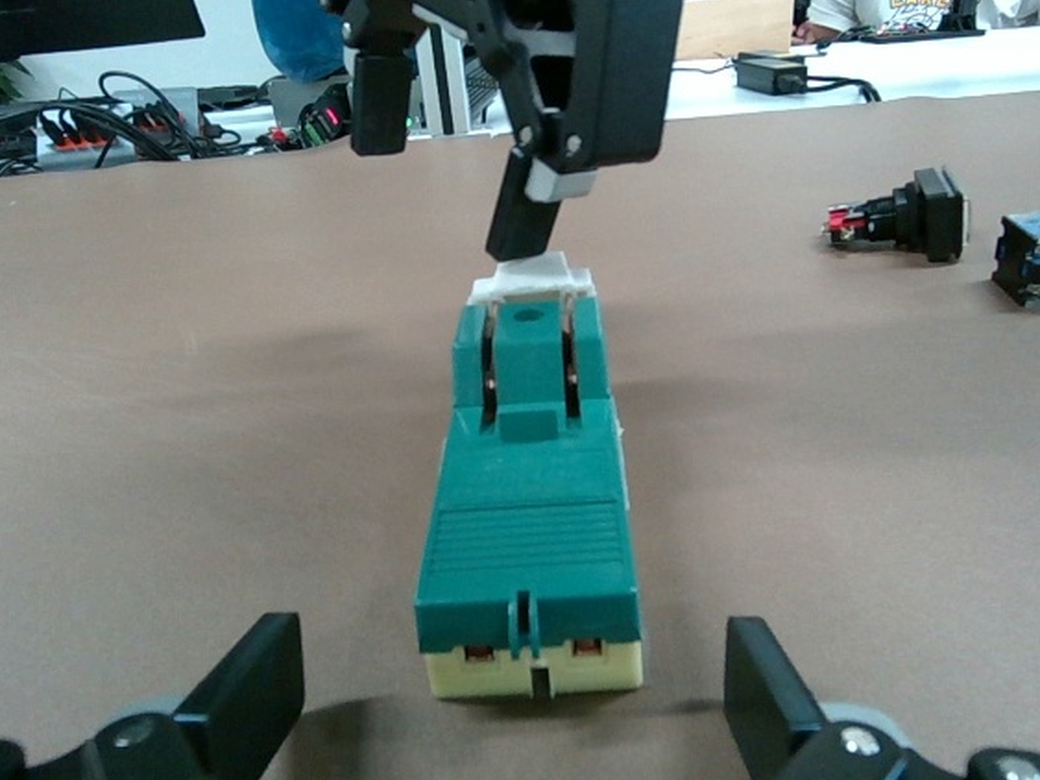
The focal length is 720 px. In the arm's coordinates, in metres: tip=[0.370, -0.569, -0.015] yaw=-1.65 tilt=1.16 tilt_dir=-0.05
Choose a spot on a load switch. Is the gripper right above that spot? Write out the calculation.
Load switch: at (531, 490)
Going straight down, the gripper lands at: (513, 655)
Gap right in the image: about 0.007 m
Gap up in the image: about 0.016 m
Image right, in the arm's axes = (cos(yaw), sin(yaw)) = (cos(-1.65), sin(-1.65)) = (-0.079, -0.997)
Image up, in the arm's axes = (-sin(yaw), cos(yaw)) = (0.997, -0.079)
Move = gap right * image right + gap up * image up = 0.007 * (-0.079, -0.997) + 0.016 * (0.997, -0.079) = (0.015, -0.008) m
New position = tip + move = (0.370, -0.569) + (0.015, -0.008) = (0.385, -0.577) m
Distance to move = sqrt(0.015^2 + (-0.008)^2) = 0.017 m
Lined up (within 0.02 m)? 0.017 < 0.02, so yes
